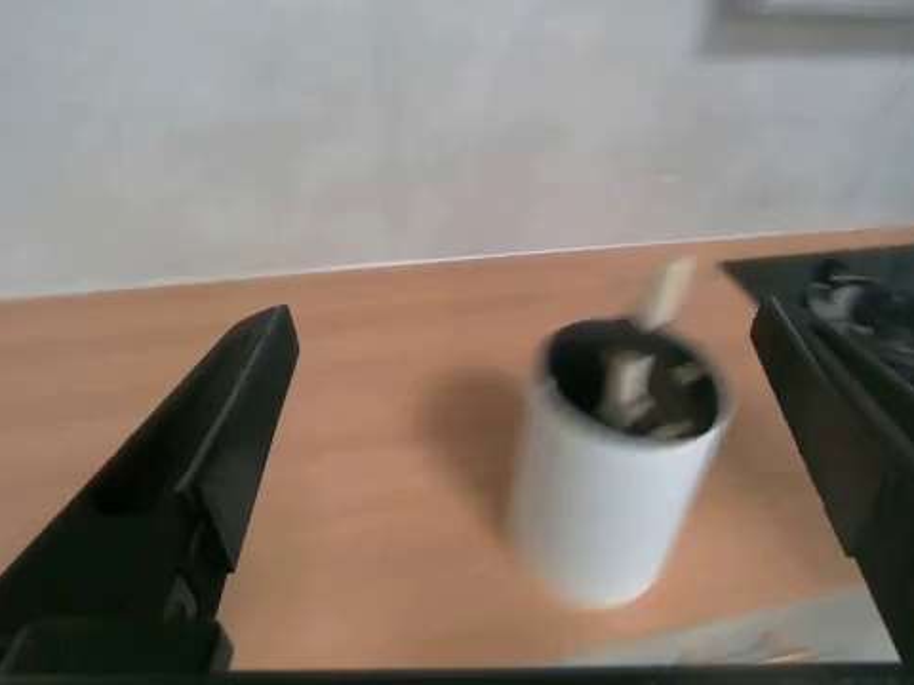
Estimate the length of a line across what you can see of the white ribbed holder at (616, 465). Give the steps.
True span ≈ 13.1 cm
Edge pixels: (526, 425), (691, 500)
Span in the image = √((691 - 526)² + (500 - 425)²) = 181 px
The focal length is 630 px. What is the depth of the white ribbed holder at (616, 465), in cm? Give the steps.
Distance from the camera = focal length × true span / span in the image = 630 × 13.1 / 181 = 45.6 cm
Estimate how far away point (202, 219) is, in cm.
82.4
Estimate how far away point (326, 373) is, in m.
0.72
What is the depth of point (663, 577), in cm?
55.3
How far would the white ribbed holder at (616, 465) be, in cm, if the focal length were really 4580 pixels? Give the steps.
Distance from the camera = focal length × true span / span in the image = 4580 × 13.1 / 181 = 331.5 cm
